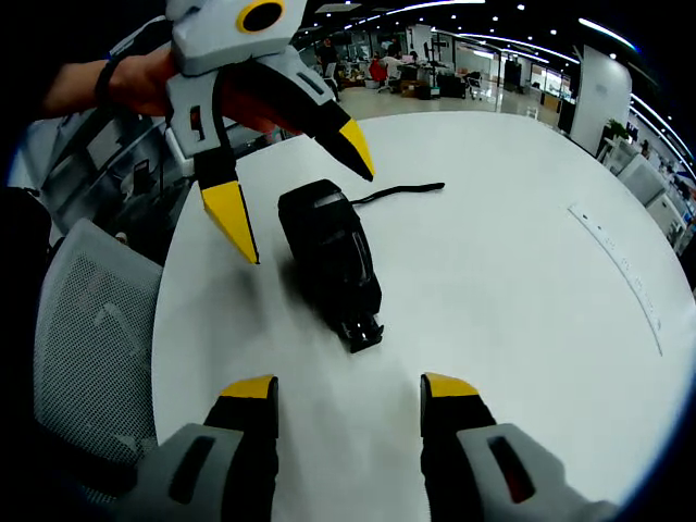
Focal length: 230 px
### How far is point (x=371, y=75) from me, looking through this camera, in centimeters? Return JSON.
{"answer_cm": 360.6}

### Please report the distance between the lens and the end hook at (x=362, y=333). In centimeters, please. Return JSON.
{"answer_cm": 14.9}

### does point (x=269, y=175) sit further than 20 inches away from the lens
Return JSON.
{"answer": false}

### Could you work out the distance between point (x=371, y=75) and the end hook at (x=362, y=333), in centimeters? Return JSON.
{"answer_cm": 542.9}

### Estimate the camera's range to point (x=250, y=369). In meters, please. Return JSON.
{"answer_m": 0.152}

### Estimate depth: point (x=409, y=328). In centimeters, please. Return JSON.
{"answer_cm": 15.9}

